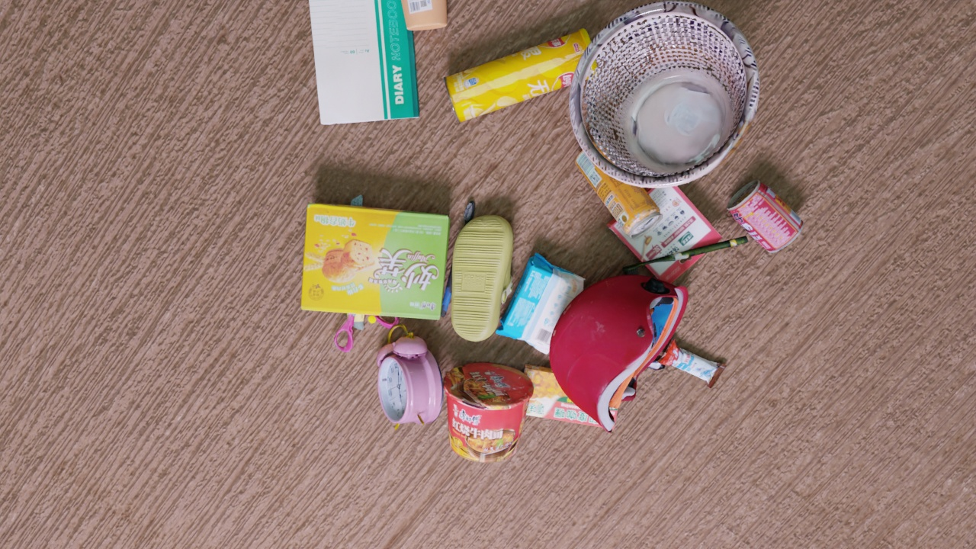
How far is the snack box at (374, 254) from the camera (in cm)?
104.4
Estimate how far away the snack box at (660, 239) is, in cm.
105.1
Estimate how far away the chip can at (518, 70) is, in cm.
100.6
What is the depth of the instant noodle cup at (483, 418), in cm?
107.0
